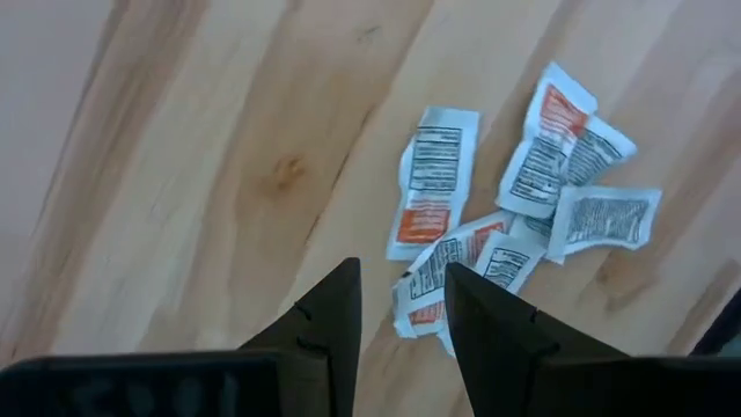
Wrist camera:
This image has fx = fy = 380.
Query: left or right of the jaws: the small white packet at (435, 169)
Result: right
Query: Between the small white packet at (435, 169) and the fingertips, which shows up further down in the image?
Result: the fingertips
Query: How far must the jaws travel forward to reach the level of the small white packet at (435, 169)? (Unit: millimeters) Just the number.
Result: 49
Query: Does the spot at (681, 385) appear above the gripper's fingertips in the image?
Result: no
